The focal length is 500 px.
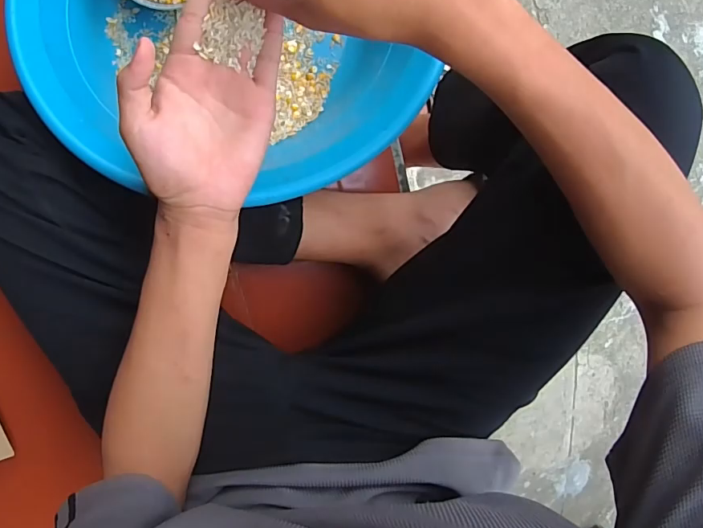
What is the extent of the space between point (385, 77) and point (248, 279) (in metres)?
0.264

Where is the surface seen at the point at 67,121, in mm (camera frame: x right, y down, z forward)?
(-226, -114, 336)

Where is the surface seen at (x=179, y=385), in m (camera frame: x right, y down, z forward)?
(-0.129, 0.095, 0.354)

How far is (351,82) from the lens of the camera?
1.540 ft

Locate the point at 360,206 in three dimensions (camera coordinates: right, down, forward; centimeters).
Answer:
(0.9, -5.6, 48.6)

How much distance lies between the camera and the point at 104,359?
0.403m

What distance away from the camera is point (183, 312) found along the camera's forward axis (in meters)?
0.343

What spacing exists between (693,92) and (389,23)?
0.253 metres

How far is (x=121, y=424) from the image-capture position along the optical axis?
1.150 feet

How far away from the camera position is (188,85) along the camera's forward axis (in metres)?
0.308

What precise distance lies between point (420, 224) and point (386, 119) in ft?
0.457

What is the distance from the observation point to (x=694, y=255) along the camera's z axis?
0.252 metres

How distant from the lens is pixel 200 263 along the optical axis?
33.9 cm

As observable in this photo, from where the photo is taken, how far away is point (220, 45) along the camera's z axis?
0.300m

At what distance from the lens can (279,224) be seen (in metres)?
0.453

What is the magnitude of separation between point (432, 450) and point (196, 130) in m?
0.329

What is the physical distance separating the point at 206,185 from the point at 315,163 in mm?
101
